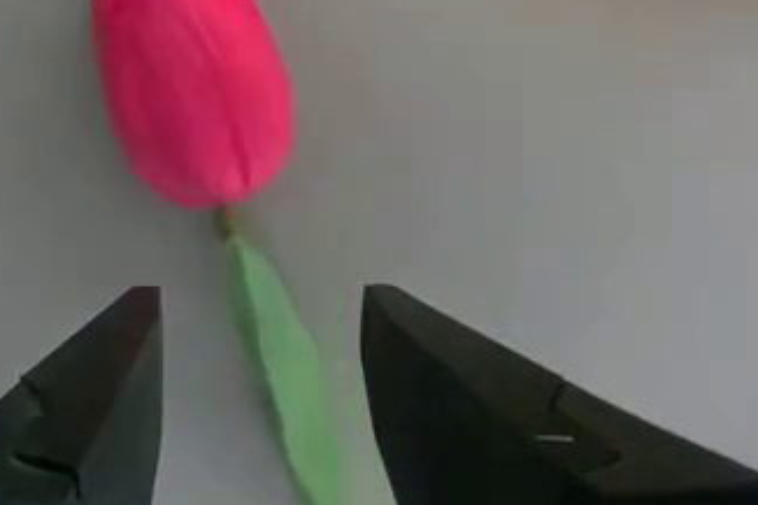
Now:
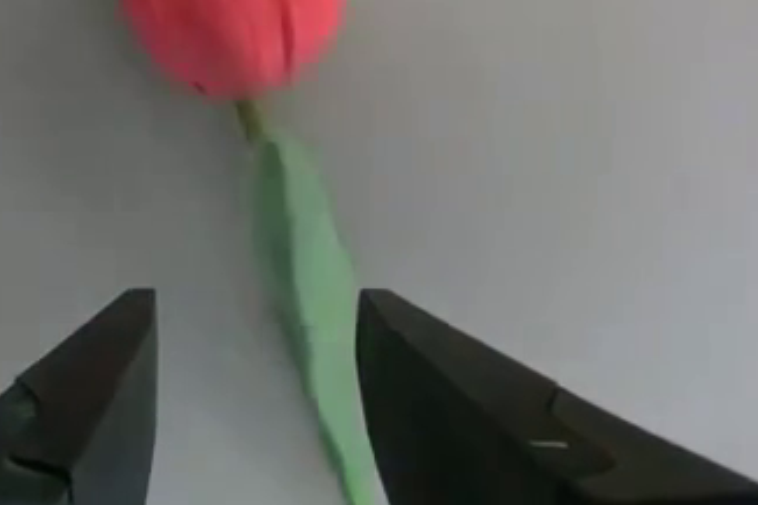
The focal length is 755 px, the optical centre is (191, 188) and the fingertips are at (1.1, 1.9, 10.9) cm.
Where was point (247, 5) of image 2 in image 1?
[214, 142]
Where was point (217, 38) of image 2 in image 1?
[187, 161]
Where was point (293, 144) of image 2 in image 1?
[257, 245]
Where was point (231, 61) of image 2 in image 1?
[199, 179]
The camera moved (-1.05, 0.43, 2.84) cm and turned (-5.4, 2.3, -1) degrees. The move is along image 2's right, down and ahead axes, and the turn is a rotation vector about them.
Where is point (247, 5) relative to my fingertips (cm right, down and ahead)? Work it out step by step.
Match in image 1: (214, 142)
Lens distortion: small
Corrected for the turn = (214, 142) rotated by (5.4, -2.3, 1) degrees = (185, 70)
Shift in y = 70 − 5 = 65 px
Pixels from centre = 70 − 188 = -118 px
Depth = (focal length × move down − pixels from centre × move ahead) / shift = (755 × 0.43 − (-118) × 2.84) / 65 = (324.65 − (-335.12)) / 65 = 659.77 / 65 = 10.2 cm
Right of the camera = (x − centre x) × depth / focal length = (247 − 191) × 10.2 / 755 = 0.8 cm
Down from the camera = (y − centre y) × depth / focal length = (5 − 188) × 10.2 / 755 = -2.5 cm
From the fingertips = (right, down, depth) − fingertips = (0.8, -2.5, 10.2) − (1.1, 1.9, 10.9) = (-0.3, -4.4, -0.7) cm
Between the fingers? no
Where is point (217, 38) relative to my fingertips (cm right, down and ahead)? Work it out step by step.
Match in image 1: (187, 161)
Lens distortion: small
Corrected for the turn = (187, 161) rotated by (5.4, -2.3, 1) degrees = (158, 89)
Shift in x = 158 − 217 = -59 px
Pixels from centre = 158 − 191 = -33 px
Depth = (focal length × move right − pixels from centre × move ahead) / shift = (755 × (-1.05) − (-33) × 2.84) / (-59) = (-792.75 − (-93.72)) / (-59) = -699.03 / (-59) = 11.8 cm
Right of the camera = (x − centre x) × depth / focal length = (217 − 191) × 11.8 / 755 = 0.4 cm
Down from the camera = (y − centre y) × depth / focal length = (38 − 188) × 11.8 / 755 = -2.3 cm
From the fingertips = (right, down, depth) − fingertips = (0.4, -2.3, 11.8) − (1.1, 1.9, 10.9) = (-0.7, -4.2, 0.9) cm
Between the fingers? no
